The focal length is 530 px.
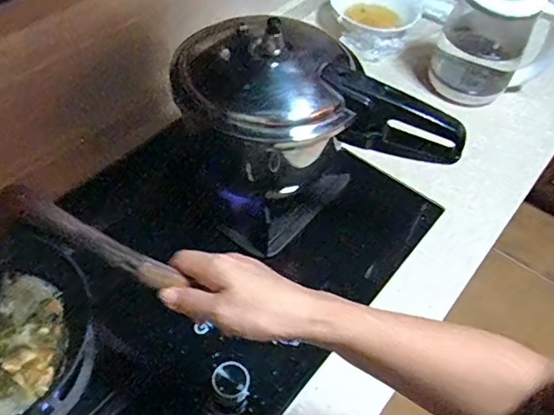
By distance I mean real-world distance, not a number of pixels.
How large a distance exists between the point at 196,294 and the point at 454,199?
546 mm

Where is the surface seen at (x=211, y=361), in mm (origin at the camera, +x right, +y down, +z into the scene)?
(-78, 185, 629)

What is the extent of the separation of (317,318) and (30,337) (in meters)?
0.316

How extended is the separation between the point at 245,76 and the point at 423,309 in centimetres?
44.9

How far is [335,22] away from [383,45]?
11.3cm

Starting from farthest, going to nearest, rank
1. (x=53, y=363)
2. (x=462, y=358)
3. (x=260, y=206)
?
(x=260, y=206) → (x=53, y=363) → (x=462, y=358)

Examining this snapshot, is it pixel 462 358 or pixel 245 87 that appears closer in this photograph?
pixel 462 358

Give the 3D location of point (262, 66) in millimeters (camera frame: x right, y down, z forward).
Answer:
(-18, -166, 624)

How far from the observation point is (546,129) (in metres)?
1.002

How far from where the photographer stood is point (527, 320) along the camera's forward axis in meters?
1.834

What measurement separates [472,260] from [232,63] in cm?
46.4

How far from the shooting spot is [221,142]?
0.679 m

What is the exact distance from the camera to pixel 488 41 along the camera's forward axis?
97.6 cm

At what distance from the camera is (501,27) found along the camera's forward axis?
35.59 inches

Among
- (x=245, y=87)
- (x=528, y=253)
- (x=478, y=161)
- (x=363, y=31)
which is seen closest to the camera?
(x=245, y=87)

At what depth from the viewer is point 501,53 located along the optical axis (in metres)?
0.970

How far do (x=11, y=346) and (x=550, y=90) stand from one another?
0.996 metres

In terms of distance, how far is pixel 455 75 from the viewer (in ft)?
3.216

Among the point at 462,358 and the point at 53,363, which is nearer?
the point at 462,358

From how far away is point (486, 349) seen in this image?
0.411 m

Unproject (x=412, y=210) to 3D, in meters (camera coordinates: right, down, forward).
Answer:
(0.213, 0.006, 0.836)

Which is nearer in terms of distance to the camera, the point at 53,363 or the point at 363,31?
the point at 53,363

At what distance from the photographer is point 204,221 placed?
729mm
